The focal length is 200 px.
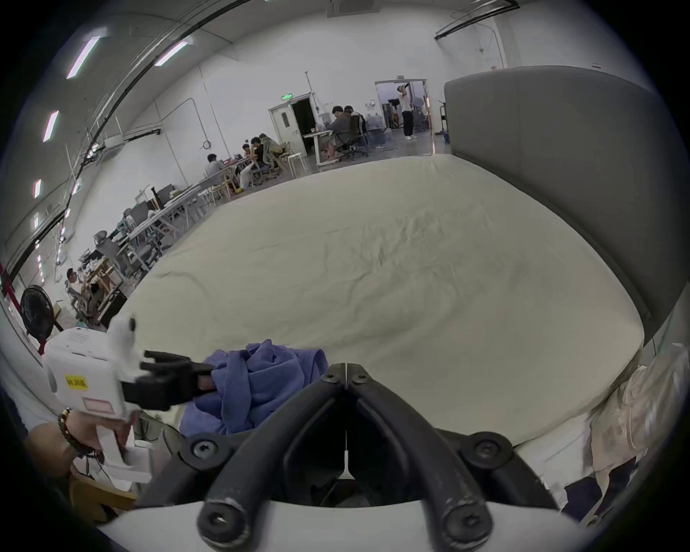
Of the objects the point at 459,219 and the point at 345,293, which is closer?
the point at 345,293

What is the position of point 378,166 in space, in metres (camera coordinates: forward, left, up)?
(1.079, -0.199, 0.640)

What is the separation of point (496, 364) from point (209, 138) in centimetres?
875.8

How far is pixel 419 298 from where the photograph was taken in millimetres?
340

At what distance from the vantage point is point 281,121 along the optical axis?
5.254 meters

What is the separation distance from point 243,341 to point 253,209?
2.839ft

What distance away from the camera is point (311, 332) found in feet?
1.115

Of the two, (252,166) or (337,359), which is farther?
(252,166)

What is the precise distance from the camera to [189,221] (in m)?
1.301

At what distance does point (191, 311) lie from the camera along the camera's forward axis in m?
0.463

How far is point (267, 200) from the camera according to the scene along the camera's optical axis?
1072 millimetres

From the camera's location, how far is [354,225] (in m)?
0.585

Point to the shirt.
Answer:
(261, 378)

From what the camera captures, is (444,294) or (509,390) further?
(444,294)

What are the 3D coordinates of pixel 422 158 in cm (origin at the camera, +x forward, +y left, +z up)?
(107.7, -48.3, 73.3)

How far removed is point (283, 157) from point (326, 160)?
1.781 meters

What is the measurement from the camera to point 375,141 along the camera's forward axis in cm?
489.9

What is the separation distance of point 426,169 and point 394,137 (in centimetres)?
610.0
